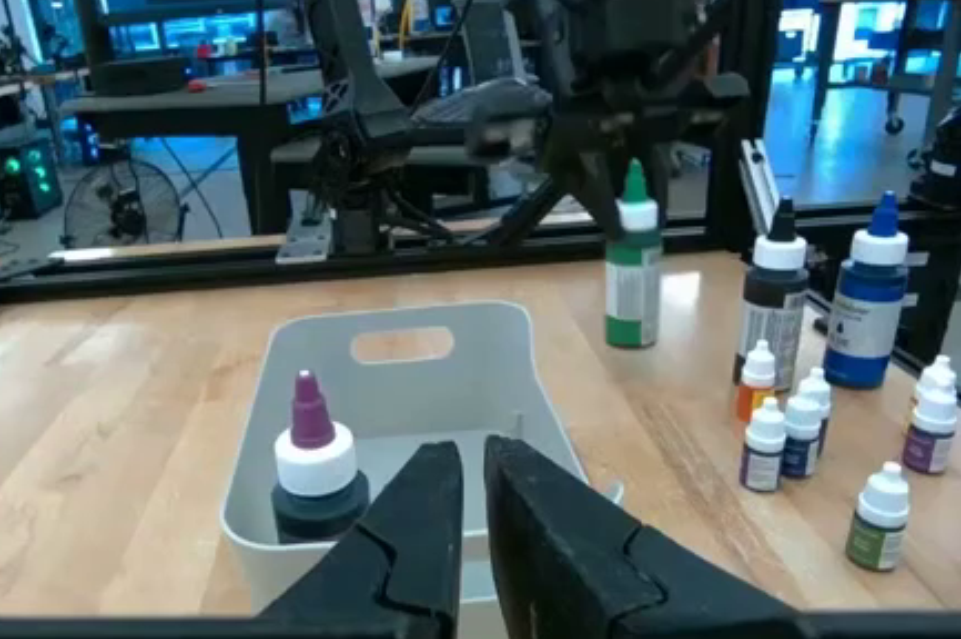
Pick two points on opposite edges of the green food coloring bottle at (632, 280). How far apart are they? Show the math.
Physical size: about 13.3 cm
Edges: (632, 160), (632, 347)
Size in the image = 347 - 160 = 187 px
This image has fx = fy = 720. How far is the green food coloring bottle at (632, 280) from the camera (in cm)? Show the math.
Depth = focal length * physical size / size in the image = 720 * 13.3 / 187 = 51.2 cm
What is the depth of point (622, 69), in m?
0.446
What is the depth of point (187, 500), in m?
0.394
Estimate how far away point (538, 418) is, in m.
0.378
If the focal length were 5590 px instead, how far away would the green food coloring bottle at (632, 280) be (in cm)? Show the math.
Depth = focal length * physical size / size in the image = 5590 * 13.3 / 187 = 397.6 cm
